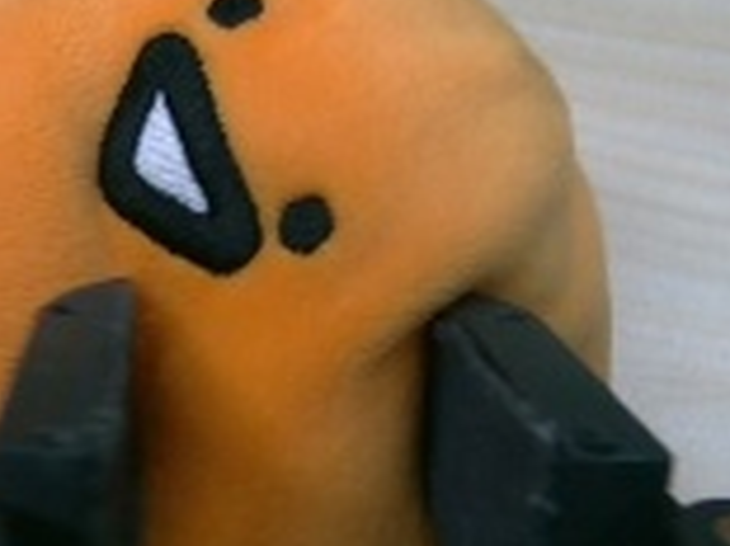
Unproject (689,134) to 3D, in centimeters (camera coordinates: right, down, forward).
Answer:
(6.1, -2.6, 21.0)

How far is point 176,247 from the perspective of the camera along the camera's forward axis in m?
0.09

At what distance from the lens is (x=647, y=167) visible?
0.21 metres

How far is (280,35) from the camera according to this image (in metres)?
0.10

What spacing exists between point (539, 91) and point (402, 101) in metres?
0.01

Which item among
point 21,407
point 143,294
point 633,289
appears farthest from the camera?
point 633,289

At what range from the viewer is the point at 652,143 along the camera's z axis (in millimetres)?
209

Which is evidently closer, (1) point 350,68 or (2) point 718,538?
(2) point 718,538

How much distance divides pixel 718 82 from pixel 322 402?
5.99 inches

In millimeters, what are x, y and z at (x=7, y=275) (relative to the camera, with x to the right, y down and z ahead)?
(-33, 0, 90)

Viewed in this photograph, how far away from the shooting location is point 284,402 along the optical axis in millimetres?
90

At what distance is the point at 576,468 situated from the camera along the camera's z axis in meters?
0.07

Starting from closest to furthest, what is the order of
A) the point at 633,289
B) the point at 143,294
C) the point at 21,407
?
the point at 21,407 < the point at 143,294 < the point at 633,289

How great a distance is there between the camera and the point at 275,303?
0.09 meters

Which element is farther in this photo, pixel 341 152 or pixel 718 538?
pixel 341 152

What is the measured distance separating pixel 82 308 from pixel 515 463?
38 millimetres

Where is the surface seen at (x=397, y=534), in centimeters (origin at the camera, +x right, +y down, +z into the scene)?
(0.3, 2.4, 9.6)

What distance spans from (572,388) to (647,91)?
146mm

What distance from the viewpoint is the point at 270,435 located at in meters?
0.09

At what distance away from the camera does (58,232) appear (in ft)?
0.30
